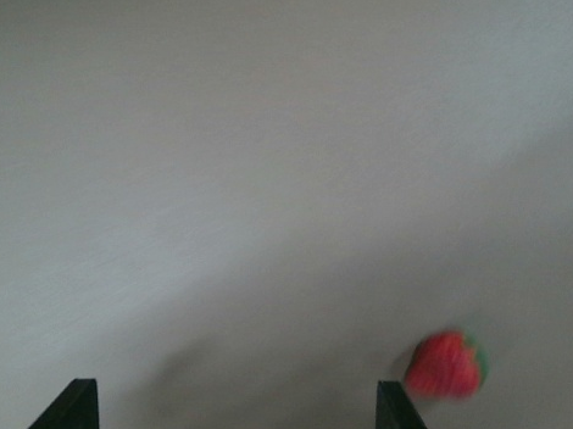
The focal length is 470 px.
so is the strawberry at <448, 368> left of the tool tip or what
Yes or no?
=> No
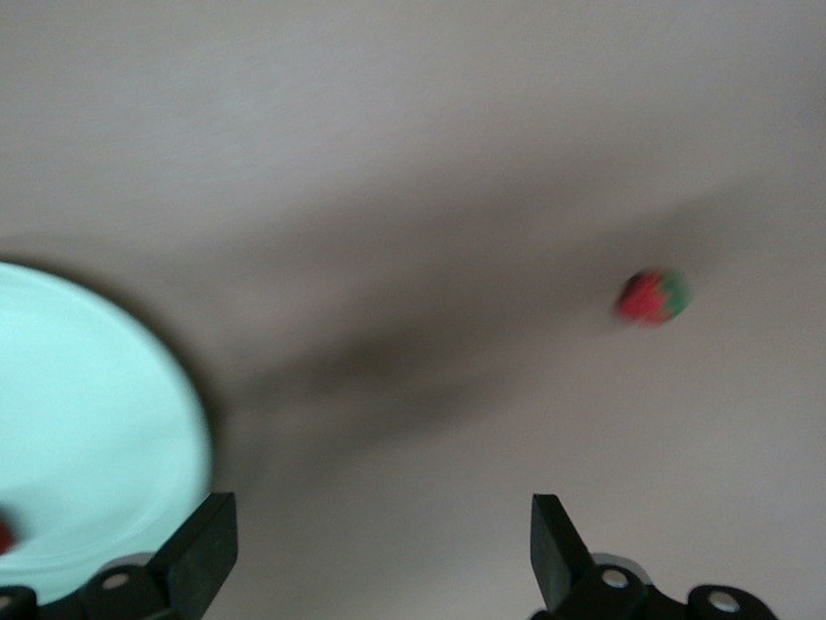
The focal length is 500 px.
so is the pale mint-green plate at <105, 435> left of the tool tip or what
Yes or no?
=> Yes
